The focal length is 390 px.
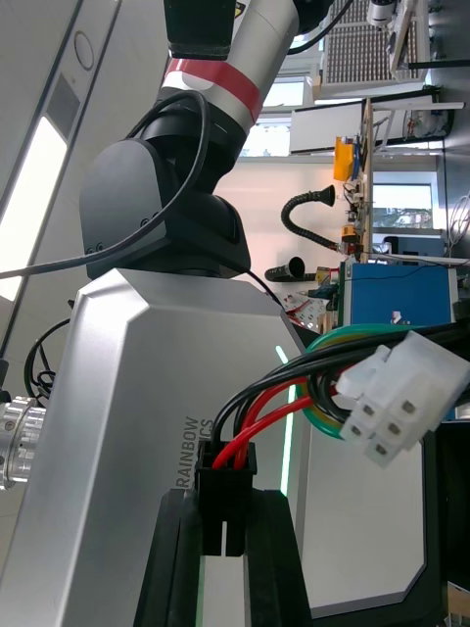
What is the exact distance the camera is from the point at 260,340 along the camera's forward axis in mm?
249

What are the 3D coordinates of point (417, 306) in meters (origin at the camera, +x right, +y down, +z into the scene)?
(1.192, -0.054, 2.430)

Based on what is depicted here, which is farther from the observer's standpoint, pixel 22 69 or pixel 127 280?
pixel 22 69

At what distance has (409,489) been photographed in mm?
256

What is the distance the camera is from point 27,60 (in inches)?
93.13

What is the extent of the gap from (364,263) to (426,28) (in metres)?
2.217

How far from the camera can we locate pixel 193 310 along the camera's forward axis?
244mm

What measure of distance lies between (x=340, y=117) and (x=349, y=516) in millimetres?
4038

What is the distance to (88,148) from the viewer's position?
9.618 feet

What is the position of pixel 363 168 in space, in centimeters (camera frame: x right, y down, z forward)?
(107.8, -117.1, 307.7)

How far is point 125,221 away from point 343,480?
0.253 meters

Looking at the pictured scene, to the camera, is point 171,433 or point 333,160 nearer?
point 171,433

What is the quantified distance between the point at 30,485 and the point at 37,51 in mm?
3042

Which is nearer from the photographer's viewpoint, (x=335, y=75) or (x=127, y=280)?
(x=127, y=280)

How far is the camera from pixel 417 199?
339.8 cm

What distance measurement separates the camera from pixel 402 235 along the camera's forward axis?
3.037 meters

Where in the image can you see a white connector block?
(402, 392)

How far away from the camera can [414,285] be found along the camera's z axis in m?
2.480

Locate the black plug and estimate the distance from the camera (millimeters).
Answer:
[223,505], 94 millimeters
